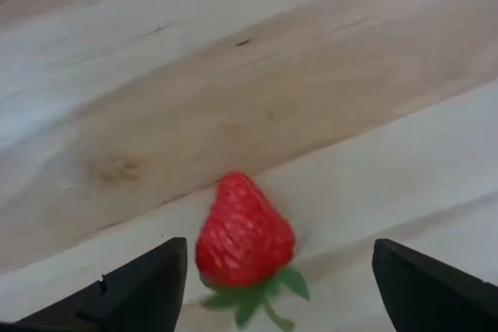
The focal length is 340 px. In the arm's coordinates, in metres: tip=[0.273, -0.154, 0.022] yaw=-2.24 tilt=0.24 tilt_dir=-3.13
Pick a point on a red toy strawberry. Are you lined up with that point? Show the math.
Red toy strawberry: at (242, 232)
Going straight down, the gripper lands at: (279, 245)
Gap right in the image ≈ -0.012 m
Gap up in the image ≈ 0.006 m
Image right, in the arm's axes = (cos(yaw), sin(yaw)) = (cos(-2.24), sin(-2.24)) = (-0.620, -0.784)
Image up, in the arm's axes = (-sin(yaw), cos(yaw)) = (0.784, -0.620)
Move = gap right * image right + gap up * image up = -0.012 * (-0.620, -0.784) + 0.006 * (0.784, -0.620) = (0.012, 0.006) m
Target = tip + move = (0.273, -0.154) + (0.012, 0.006) = (0.285, -0.148) m
Length of the move = sqrt(0.012^2 + 0.006^2) = 0.013 m
Lined up (within 0.02 m)? 0.013 < 0.02, so yes
